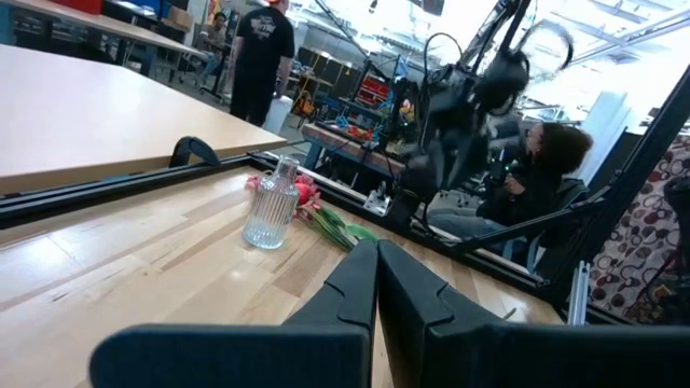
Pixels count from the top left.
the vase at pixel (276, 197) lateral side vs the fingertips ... left
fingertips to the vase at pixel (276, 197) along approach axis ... 13.9 in
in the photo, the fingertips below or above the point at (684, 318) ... above
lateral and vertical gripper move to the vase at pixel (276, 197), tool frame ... left 4.3 in; down 4.3 in
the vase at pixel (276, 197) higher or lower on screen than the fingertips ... higher
